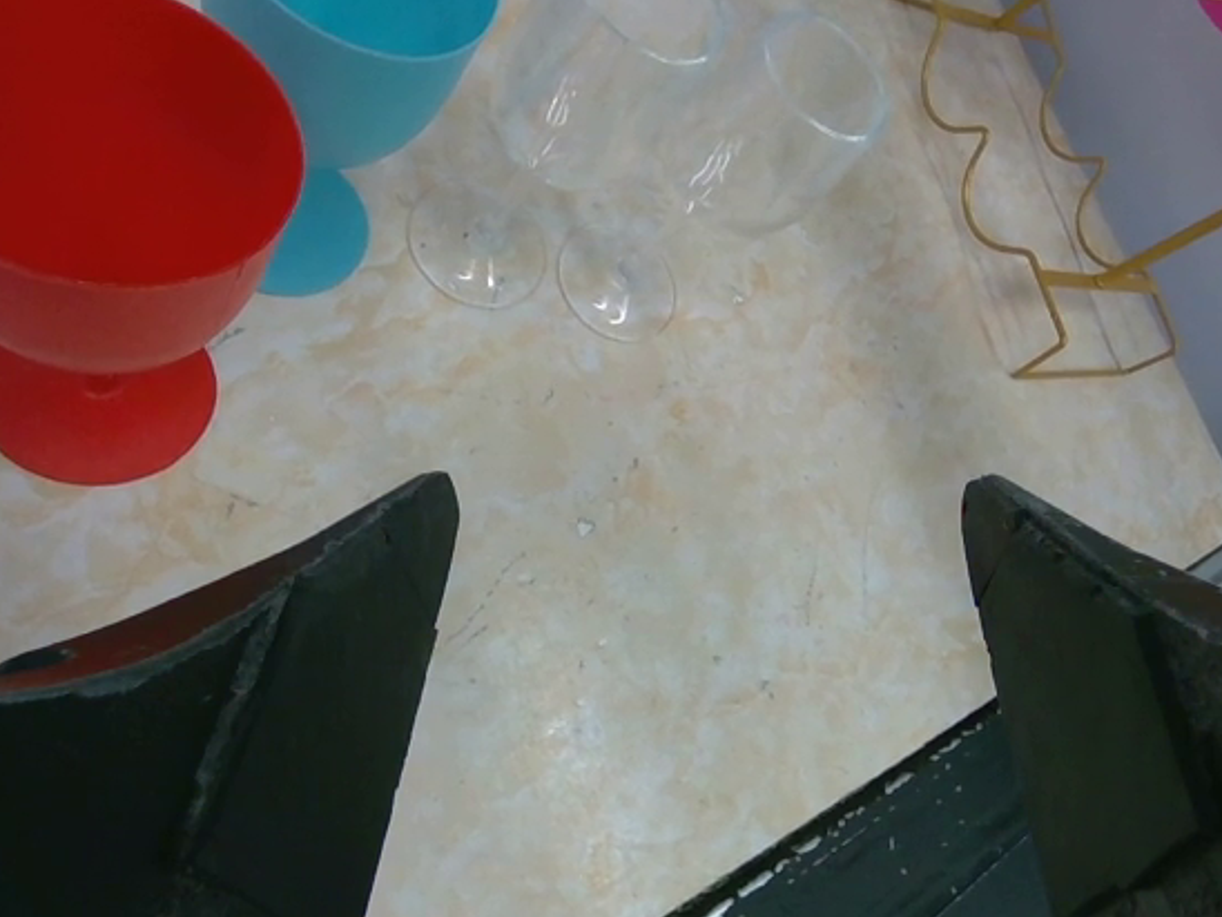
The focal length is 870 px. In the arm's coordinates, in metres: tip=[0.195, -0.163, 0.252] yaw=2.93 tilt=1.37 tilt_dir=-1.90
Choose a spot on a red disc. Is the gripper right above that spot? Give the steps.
Red disc: at (65, 427)
Where the gripper would land: (398, 676)
Gap right in the picture ≈ -0.130 m
Gap up in the picture ≈ 0.071 m
Picture right, in the arm's axes = (cos(yaw), sin(yaw)) = (cos(2.93), sin(2.93)) = (-0.978, 0.210)
Picture up, in the arm's axes = (-sin(yaw), cos(yaw)) = (-0.210, -0.978)
Move = gap right × picture right + gap up × picture up = -0.130 × (-0.978, 0.210) + 0.071 × (-0.210, -0.978) = (0.112, -0.097) m
Goal = tip + move = (0.195, -0.163) + (0.112, -0.097) = (0.307, -0.260) m
Distance to move = √(0.112² + (-0.097)²) = 0.148 m
Lined up (within 0.02 m)? 0.148 ≥ 0.02, so no
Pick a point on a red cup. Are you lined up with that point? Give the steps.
Red cup: at (141, 170)
Where the gripper would land: (398, 676)
Gap right in the picture ≈ -0.116 m
Gap up in the picture ≈ 0.111 m
Picture right, in the arm's axes = (cos(yaw), sin(yaw)) = (cos(2.93), sin(2.93)) = (-0.978, 0.210)
Picture up, in the arm's axes = (-sin(yaw), cos(yaw)) = (-0.210, -0.978)
Move = gap right × picture right + gap up × picture up = -0.116 × (-0.978, 0.210) + 0.111 × (-0.210, -0.978) = (0.090, -0.133) m
Goal = tip + move = (0.195, -0.163) + (0.090, -0.133) = (0.285, -0.296) m
Distance to move = √(0.090² + (-0.133)²) = 0.161 m
Lined up (within 0.02 m)? 0.161 ≥ 0.02, so no
